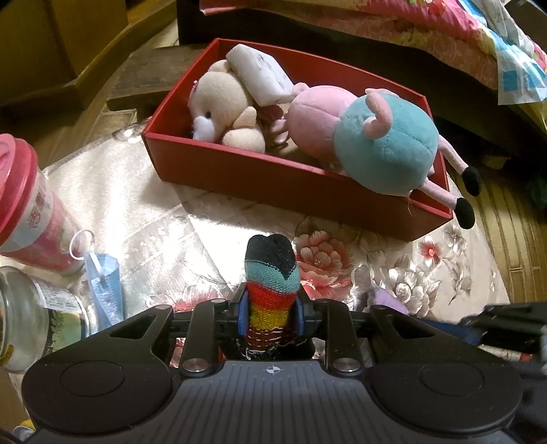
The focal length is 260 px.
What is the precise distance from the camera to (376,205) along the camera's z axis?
0.206 metres

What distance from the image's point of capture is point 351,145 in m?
0.157

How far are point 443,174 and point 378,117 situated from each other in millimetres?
152

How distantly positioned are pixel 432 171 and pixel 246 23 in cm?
38.4

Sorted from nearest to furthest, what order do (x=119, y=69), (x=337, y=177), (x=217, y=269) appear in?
(x=337, y=177) → (x=217, y=269) → (x=119, y=69)

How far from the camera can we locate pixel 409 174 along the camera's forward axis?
146 mm

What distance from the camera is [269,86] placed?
0.186m

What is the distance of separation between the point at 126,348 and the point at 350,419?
0.064 m

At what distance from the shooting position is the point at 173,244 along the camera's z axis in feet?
0.715

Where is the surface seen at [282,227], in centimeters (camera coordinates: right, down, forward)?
(0.9, -0.3, 24.1)

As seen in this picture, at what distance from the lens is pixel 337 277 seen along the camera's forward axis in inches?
9.13

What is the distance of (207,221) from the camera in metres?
0.232

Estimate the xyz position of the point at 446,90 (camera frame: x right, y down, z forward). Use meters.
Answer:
(0.411, -0.333, 0.434)

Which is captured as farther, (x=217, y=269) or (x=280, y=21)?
(x=280, y=21)

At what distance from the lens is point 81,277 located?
188 mm

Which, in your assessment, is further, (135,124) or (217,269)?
(135,124)

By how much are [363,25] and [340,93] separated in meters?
0.310

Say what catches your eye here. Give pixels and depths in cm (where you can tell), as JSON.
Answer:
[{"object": "pink-lidded cup", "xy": [27, 204]}, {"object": "rainbow-striped knitted sock", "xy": [271, 273], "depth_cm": 11.8}, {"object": "blue face mask", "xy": [104, 283], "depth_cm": 15.4}, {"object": "cream plush bear", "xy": [222, 106], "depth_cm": 19.1}, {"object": "floral cloth", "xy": [164, 232], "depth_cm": 22.1}, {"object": "pink quilt", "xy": [427, 30]}]
